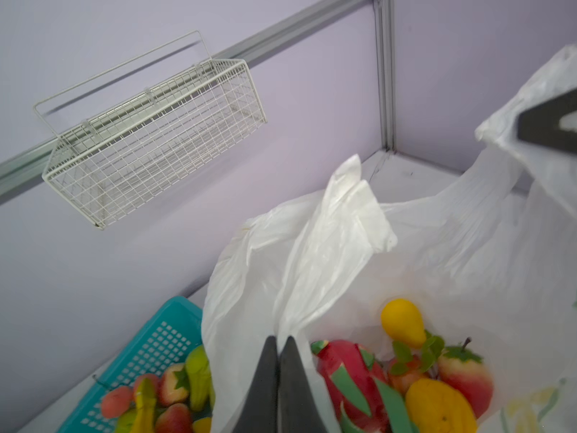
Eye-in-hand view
### What's the depth to the dragon fruit located at (347, 370)? A rough figure will do. Tell me briefly.
310 millimetres, roughly.

### how far behind the yellow pear located at (400, 322), depth-wise, is the point at (162, 238)? A rough figure will do. Tell me briefly.
Roughly 160 millimetres farther from the camera.

### What's the camera's distance to the apple located at (466, 375)? A rough figure will do. Answer in a sentence.
It's 290 millimetres away.

### Of the point at (265, 96) and the point at (148, 376), which has the smaller depth? Answer in a sentence.
The point at (148, 376) is the nearer one.

### Find the real distance, not the image one, between the point at (162, 238) and the point at (174, 384). A rough figure will do. Tell me briefly.
roughly 262 millimetres

### Distance from camera to the point at (213, 58): does it exceed 300 millimetres?
Yes.

### Let me know the depth of the point at (502, 14). A rough figure will do. Tell me briefly.
Somewhere near 436 millimetres.

